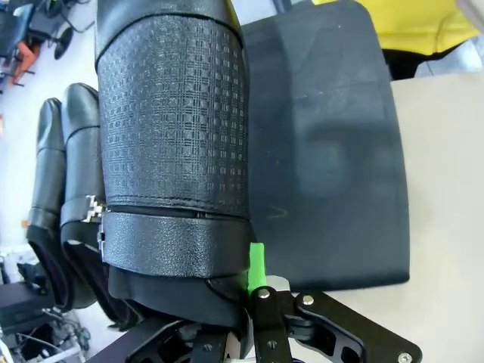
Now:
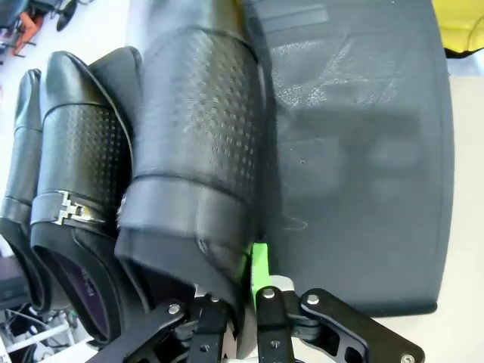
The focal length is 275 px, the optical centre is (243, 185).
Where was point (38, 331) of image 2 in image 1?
[49, 354]
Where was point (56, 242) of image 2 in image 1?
[85, 236]
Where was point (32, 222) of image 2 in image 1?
[62, 223]
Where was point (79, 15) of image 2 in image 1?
[76, 43]
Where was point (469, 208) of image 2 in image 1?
[438, 192]
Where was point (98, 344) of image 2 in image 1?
[119, 326]
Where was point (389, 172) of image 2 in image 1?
[348, 163]
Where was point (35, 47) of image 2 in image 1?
[34, 75]
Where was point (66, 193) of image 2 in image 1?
[92, 197]
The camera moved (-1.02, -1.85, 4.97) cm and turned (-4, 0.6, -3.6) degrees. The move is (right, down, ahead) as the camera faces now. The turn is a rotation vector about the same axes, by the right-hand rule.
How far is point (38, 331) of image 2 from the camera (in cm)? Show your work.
In image 1: (49, 354)
Lens distortion: too large to triangulate
Depth by eye ≈ 170.0 cm
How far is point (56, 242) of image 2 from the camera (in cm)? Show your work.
In image 1: (85, 236)
Lens distortion: too large to triangulate
Depth by eye ≈ 15.8 cm
